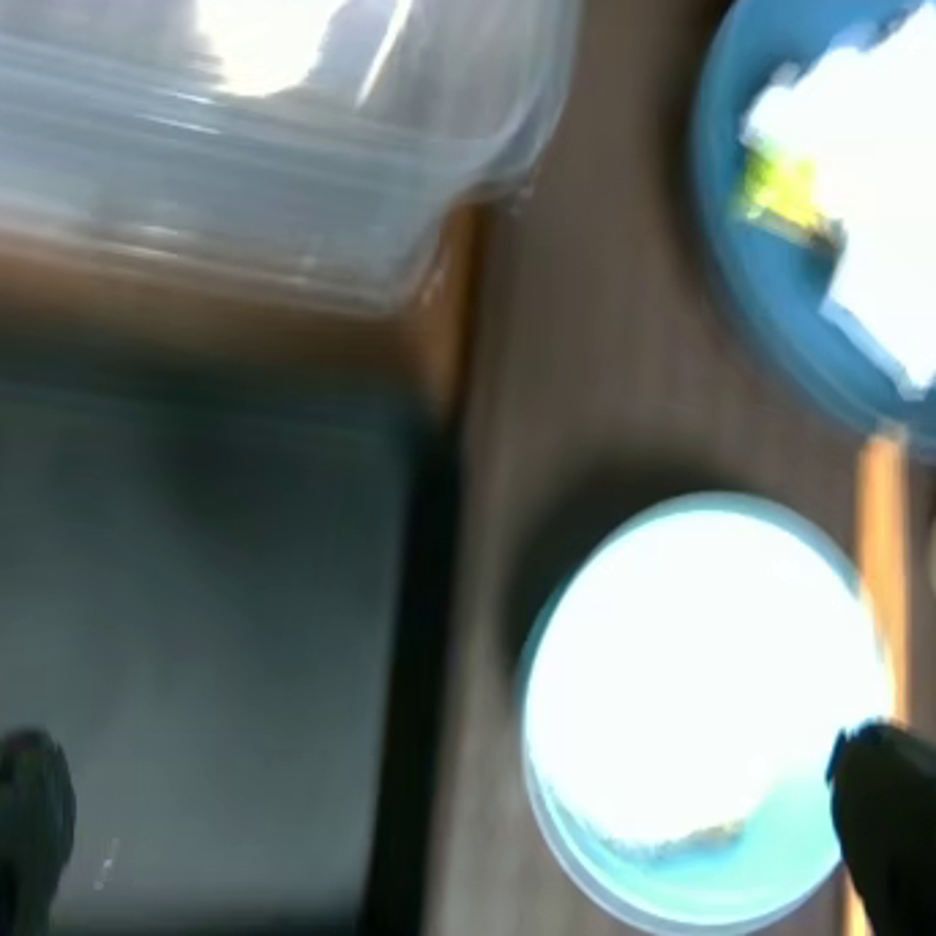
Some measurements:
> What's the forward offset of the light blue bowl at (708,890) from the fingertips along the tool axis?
The light blue bowl at (708,890) is 4.8 inches ahead.
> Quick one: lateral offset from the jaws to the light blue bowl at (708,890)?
About 3.3 inches to the right, I think.
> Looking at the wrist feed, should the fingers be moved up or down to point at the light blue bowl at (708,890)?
Down, in the camera frame.
